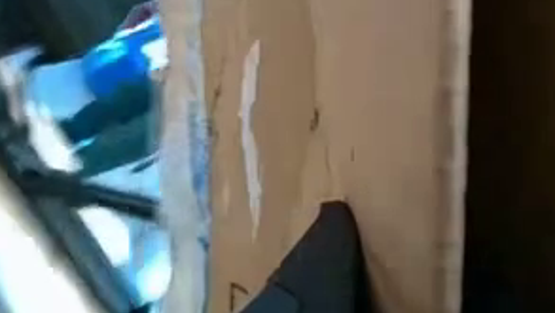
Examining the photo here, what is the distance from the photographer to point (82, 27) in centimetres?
51.9

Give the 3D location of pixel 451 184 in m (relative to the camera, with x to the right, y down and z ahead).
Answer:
(0.020, 0.003, 0.068)

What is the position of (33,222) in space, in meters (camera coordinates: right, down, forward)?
(-0.238, 0.064, 0.618)

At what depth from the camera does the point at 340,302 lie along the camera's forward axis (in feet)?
0.227

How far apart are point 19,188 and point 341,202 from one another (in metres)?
0.570

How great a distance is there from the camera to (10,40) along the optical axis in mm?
530

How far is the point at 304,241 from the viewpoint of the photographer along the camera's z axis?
0.087 m

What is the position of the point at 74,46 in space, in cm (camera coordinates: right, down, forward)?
(-17.0, -9.3, 52.6)

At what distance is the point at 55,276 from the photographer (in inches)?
24.35

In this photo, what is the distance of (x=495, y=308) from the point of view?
6.7cm

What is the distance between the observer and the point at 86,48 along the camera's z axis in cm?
52.9

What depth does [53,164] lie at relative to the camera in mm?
647

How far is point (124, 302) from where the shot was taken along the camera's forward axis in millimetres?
725
